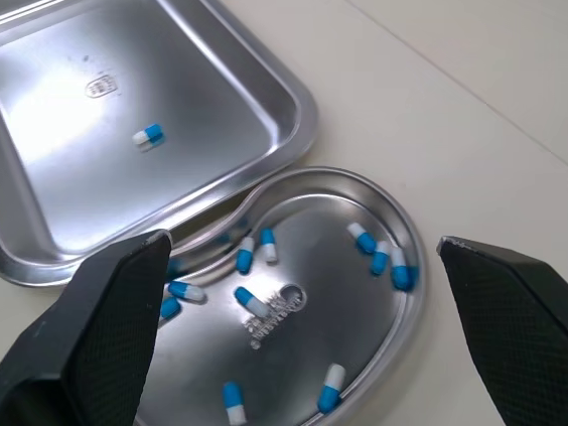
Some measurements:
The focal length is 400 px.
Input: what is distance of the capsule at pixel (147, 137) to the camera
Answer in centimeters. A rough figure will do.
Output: 27
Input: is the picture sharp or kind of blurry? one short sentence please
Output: it's a bit soft and grainy, but things are still easy to make out.
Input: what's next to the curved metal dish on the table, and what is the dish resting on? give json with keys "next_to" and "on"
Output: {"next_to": "rectangular metal tray", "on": "pale tabletop"}
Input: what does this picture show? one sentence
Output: two dark gripper fingers reach over a curved metal dish holding several blue and white capsules, with a rectangular metal tray holding one more capsule beside it on a pale surface.
